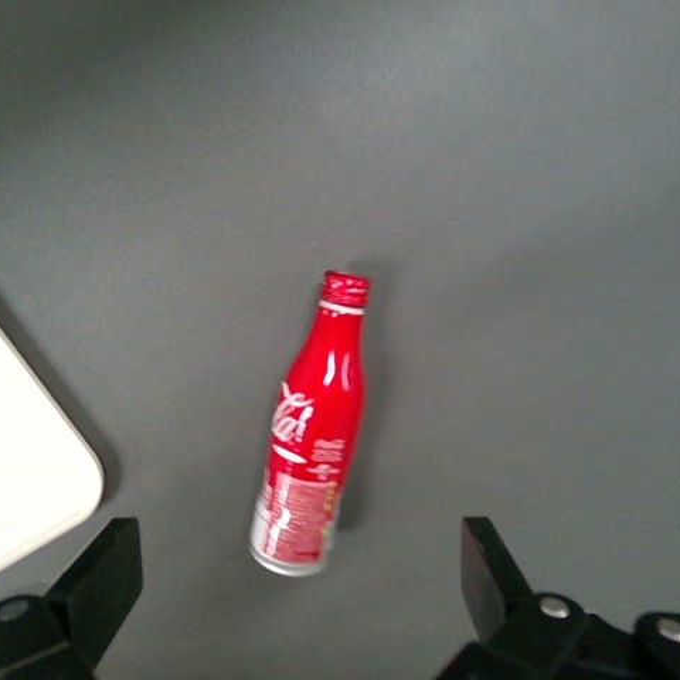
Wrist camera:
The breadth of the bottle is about 4.9cm.
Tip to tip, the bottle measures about 18.1cm.
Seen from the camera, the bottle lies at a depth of 30.1cm.
